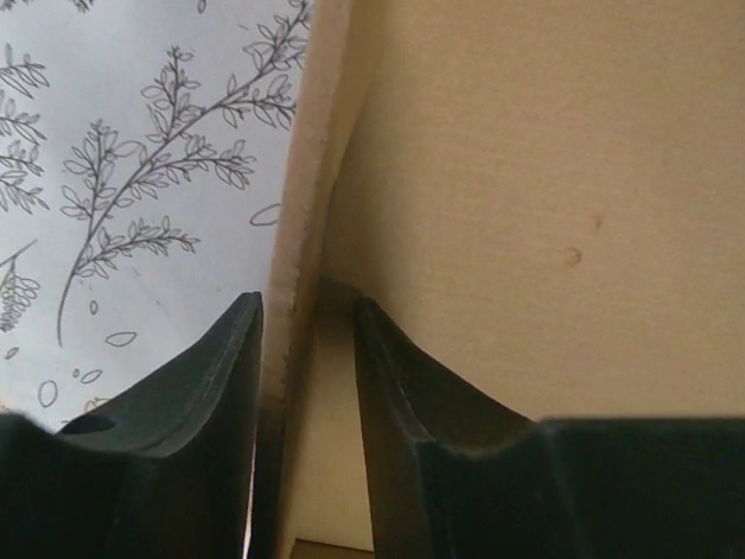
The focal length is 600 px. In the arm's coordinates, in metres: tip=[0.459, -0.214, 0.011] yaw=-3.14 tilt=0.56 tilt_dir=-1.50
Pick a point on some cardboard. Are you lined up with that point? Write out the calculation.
Cardboard: at (618, 218)
Spot straight below the gripper: (312, 306)
Offset right in the image ≈ 0.072 m
Offset up in the image ≈ 0.025 m
Image right, in the arm's axes = (cos(yaw), sin(yaw)) = (cos(-3.14), sin(-3.14)) = (-1.000, -0.002)
Image up, in the arm's axes = (-sin(yaw), cos(yaw)) = (0.002, -1.000)
Move = offset right * image right + offset up * image up = 0.072 * (-1.000, -0.002) + 0.025 * (0.002, -1.000) = (-0.072, -0.025) m
New position = tip + move = (0.459, -0.214) + (-0.072, -0.025) = (0.387, -0.239) m
Distance to move = sqrt((-0.072)^2 + (-0.025)^2) = 0.076 m
Lined up (within 0.02 m)? 0.076 >= 0.02, so no
